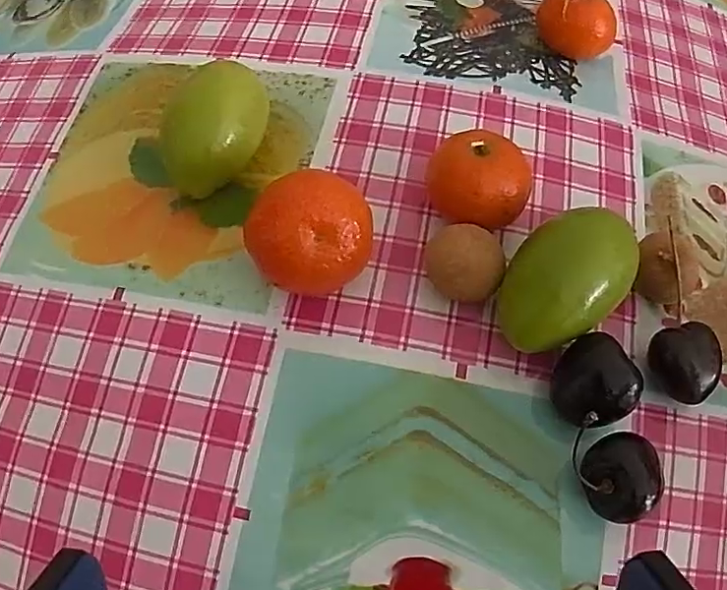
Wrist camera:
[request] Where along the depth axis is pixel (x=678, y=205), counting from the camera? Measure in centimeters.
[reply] 22.3 cm.
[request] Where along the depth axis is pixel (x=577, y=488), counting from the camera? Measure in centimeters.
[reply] 17.5 cm.
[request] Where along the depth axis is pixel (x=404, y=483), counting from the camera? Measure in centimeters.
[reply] 17.6 cm.
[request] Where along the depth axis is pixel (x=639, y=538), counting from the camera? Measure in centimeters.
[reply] 16.8 cm.
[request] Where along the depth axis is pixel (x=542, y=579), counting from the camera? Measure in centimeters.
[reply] 16.2 cm.
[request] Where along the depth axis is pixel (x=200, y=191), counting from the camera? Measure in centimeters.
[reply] 20.8 cm.
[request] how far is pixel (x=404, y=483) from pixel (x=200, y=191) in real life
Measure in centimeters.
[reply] 12.2 cm.
